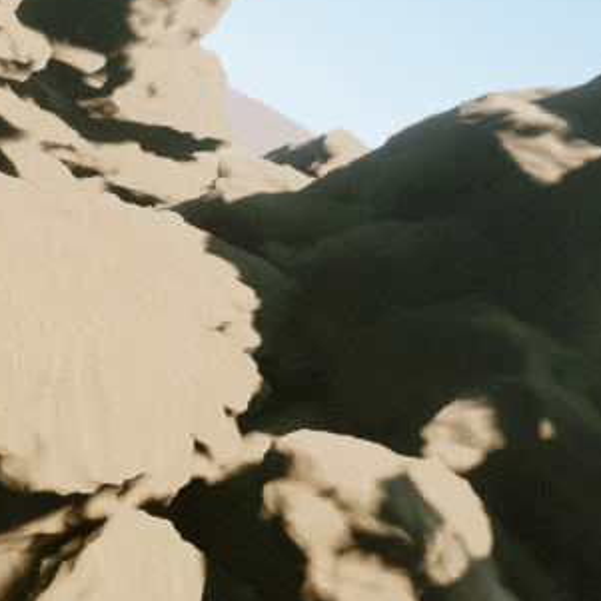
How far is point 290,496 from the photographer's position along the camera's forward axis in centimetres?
2661

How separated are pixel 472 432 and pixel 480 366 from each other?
6.38 m

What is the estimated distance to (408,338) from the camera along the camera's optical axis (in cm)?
3963

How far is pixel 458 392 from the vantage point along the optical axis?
35.9 meters

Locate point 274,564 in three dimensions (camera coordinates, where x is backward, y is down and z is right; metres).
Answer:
(-29.13, 11.14, -1.32)

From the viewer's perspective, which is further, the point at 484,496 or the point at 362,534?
the point at 484,496

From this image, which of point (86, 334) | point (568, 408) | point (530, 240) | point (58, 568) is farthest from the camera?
point (530, 240)

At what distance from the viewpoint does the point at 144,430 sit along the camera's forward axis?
87.6 ft

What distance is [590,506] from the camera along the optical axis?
102 ft

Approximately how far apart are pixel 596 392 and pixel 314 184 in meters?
31.2

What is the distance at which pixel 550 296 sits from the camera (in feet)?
141

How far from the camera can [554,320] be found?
4235cm

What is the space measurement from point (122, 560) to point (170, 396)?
23.7 ft

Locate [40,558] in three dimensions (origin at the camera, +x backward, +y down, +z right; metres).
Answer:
(-24.29, 9.51, -9.83)

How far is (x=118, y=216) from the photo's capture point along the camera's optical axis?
39297mm

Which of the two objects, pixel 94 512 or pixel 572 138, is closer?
pixel 94 512

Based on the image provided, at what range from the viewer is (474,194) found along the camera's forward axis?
148ft

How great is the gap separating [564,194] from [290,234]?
1991 cm

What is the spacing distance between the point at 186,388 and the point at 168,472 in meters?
3.85

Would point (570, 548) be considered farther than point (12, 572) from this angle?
Yes

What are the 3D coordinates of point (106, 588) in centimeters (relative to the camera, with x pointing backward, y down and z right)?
(-2244, 963, -671)

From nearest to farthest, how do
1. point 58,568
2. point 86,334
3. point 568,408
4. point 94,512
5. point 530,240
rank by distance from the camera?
1. point 58,568
2. point 94,512
3. point 86,334
4. point 568,408
5. point 530,240

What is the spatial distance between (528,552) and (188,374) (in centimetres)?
1639
